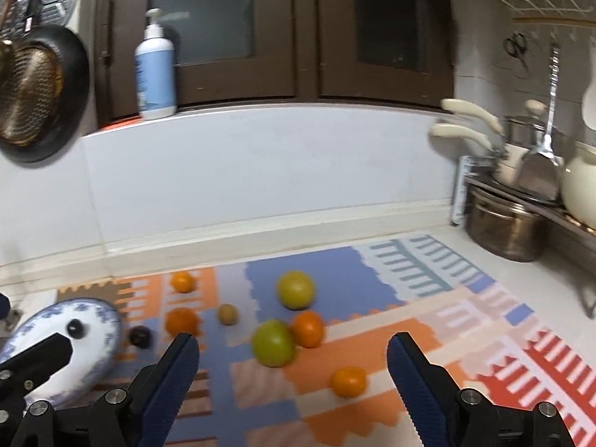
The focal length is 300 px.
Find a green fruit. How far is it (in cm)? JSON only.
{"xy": [273, 342], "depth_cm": 27.5}
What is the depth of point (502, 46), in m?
0.422
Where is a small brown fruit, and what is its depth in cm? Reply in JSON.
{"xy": [229, 313], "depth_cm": 34.7}
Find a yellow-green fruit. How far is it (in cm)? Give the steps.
Location: (296, 289)
Edges: (276, 290), (315, 290)
Size in pixels = 315 - 276 = 39 px
True size: about 4.9 cm
Depth = focal length * true size / size in pixels = 300 * 4.9 / 39 = 37.7 cm
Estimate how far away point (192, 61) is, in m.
0.413
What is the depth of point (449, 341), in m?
0.308
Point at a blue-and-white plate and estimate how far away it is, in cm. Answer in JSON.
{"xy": [106, 332], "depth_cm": 31.7}
